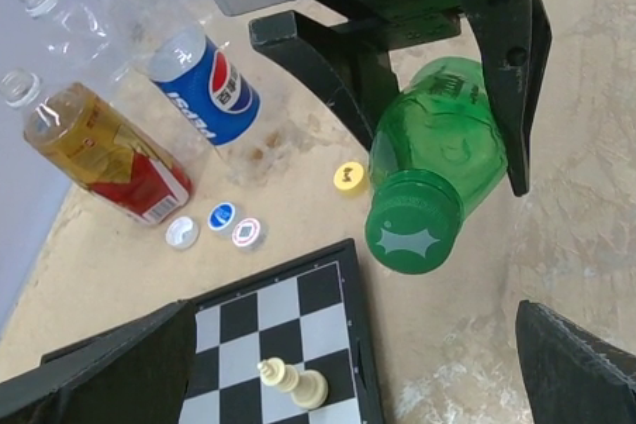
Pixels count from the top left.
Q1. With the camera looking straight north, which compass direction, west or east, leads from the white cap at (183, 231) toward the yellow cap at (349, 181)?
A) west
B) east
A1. B

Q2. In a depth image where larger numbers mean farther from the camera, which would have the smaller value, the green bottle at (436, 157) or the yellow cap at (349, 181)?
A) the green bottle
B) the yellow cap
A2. A

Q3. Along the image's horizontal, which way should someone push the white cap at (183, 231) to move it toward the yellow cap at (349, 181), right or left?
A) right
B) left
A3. A

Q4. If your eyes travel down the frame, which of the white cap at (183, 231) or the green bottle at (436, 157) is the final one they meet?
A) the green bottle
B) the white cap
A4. B

